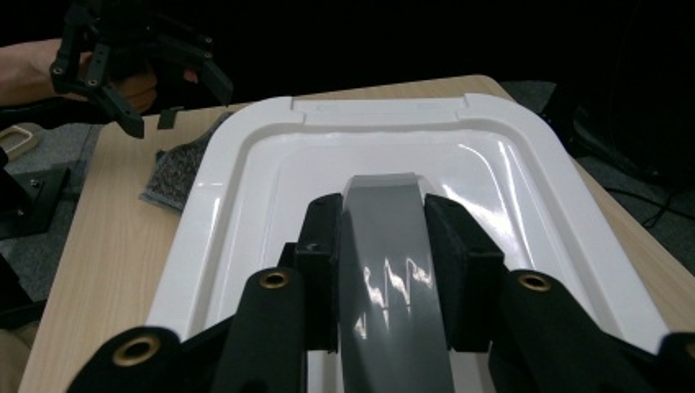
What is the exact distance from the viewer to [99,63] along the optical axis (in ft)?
0.916

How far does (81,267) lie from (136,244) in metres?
0.051

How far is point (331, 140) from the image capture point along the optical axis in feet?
0.586

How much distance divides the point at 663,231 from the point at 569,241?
1.575 meters

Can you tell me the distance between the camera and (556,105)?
4.818 feet

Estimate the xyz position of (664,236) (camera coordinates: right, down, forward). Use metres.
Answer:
(1.143, 0.145, 1.275)

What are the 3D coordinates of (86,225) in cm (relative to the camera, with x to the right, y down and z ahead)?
(-27.8, 3.1, 37.7)

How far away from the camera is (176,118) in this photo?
1.652 ft

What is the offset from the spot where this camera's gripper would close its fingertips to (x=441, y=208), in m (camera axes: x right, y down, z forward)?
(0.016, -0.003, -0.018)

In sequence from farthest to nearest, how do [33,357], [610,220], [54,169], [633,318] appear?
[54,169] > [610,220] > [33,357] > [633,318]

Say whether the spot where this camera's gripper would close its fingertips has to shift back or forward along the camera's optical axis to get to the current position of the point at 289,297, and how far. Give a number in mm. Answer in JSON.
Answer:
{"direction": "back", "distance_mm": 49}

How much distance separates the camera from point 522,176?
0.569 feet

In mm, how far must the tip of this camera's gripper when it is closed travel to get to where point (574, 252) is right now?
76

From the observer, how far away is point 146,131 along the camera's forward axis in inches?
19.06

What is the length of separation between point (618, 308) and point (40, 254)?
1.456 metres

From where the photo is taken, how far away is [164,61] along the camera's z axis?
0.328 metres

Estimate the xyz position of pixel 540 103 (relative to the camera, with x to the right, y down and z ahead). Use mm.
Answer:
(839, -403, 1543)

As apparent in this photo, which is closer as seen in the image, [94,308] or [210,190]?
[210,190]

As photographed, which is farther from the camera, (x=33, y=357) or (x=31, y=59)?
(x=31, y=59)

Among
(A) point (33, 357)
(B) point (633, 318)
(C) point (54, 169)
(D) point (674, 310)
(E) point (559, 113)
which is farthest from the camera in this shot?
(E) point (559, 113)

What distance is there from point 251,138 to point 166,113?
15.96 inches

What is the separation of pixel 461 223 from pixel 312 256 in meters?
0.038

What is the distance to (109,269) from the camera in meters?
0.342

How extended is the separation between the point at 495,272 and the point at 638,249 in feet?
1.336

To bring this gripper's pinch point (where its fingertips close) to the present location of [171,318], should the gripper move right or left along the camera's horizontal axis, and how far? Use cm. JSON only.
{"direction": "left", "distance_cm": 5.7}

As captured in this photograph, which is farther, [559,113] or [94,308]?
[559,113]

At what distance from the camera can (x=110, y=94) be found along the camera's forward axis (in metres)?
0.272
